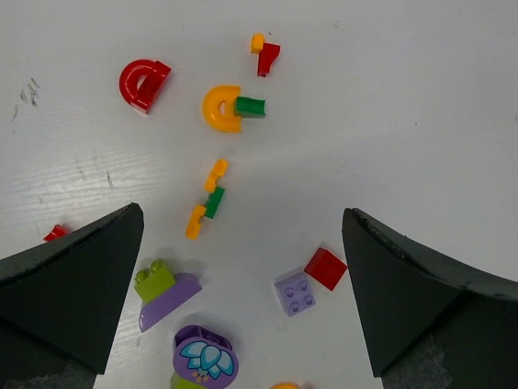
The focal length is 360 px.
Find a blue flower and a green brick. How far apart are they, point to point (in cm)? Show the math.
Blue flower: at (207, 357), depth ≈ 32.6 cm
Green brick: at (152, 282), depth ≈ 31.8 cm
Difference in the image plane ≈ 8.5 cm
Depth difference = 32.6 - 31.8 = 0.8 cm
Straight-line distance = √(difference in the image plane² + depth difference²) = √(8.5² + 0.8²) = 8.5 cm
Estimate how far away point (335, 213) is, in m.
0.40
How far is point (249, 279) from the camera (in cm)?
37.1
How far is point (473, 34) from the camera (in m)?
0.46
